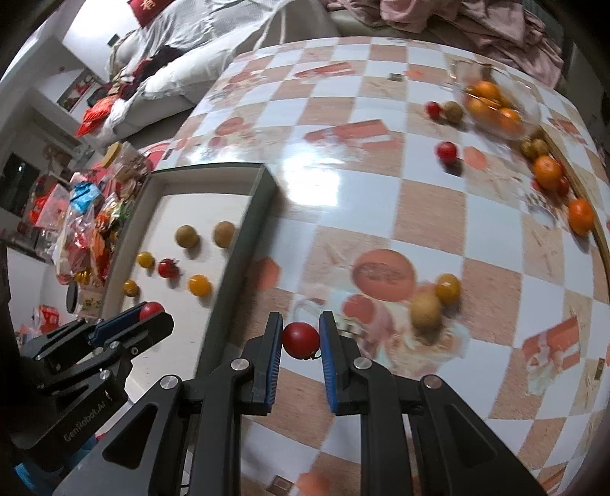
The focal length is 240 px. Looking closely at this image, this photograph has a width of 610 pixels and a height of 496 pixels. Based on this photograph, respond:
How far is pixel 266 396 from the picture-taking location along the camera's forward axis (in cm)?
6.5

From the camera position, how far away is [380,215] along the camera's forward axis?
0.192 meters

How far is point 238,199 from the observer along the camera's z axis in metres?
0.245

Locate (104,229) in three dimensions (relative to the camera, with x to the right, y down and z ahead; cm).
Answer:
(-60.5, -9.8, 53.8)

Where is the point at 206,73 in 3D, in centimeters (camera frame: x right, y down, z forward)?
(-48.5, -97.6, 85.9)

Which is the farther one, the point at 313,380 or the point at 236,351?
the point at 236,351

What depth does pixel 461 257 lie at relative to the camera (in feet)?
0.524

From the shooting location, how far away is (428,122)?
20.3 cm

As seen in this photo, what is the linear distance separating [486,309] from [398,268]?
8.5 cm

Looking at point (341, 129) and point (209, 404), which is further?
point (341, 129)

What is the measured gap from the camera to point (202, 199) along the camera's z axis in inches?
10.40

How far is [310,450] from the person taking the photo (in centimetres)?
15.1

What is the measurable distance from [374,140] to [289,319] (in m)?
0.198

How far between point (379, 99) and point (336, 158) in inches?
4.65

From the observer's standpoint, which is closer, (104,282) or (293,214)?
(293,214)

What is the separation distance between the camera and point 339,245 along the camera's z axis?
19.6 cm

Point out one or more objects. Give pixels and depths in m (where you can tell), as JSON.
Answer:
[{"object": "yellow tomato", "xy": [448, 287], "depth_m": 0.142}, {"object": "glass bowl", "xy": [495, 103]}, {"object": "longan", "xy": [426, 311], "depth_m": 0.140}]

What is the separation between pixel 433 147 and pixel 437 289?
0.149 m
